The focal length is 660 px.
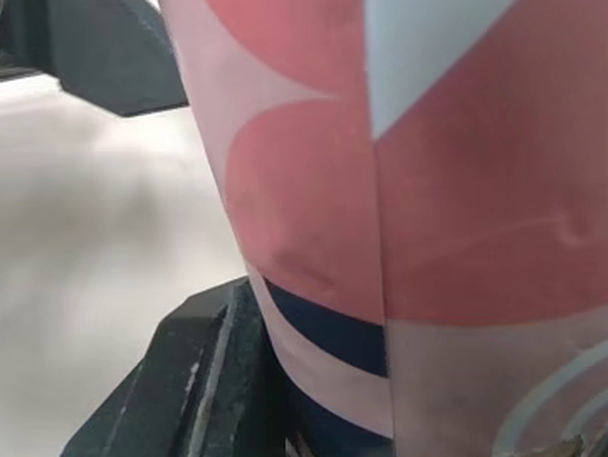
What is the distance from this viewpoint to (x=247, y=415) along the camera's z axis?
6.5cm

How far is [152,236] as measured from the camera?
17.7cm

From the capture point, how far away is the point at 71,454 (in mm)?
64

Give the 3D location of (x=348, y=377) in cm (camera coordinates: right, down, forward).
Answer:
(0.4, 1.4, 6.2)

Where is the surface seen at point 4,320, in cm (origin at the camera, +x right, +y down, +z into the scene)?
(-6.7, 2.1, 15.7)

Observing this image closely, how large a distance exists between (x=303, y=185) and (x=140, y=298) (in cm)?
10.9

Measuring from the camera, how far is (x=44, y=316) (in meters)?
0.155

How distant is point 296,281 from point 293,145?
1.3 cm

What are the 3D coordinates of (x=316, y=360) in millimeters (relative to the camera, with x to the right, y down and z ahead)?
(1, 13, 63)

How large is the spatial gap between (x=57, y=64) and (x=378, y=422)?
0.137m

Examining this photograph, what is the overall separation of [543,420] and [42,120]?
0.771 feet

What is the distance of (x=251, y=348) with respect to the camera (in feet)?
0.236

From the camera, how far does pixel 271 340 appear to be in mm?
73

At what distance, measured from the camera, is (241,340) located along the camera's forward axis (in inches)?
2.87

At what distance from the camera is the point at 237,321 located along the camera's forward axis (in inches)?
2.98

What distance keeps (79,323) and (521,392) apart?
11.5 cm

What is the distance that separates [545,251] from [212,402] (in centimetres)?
3.4

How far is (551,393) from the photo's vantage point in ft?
0.197
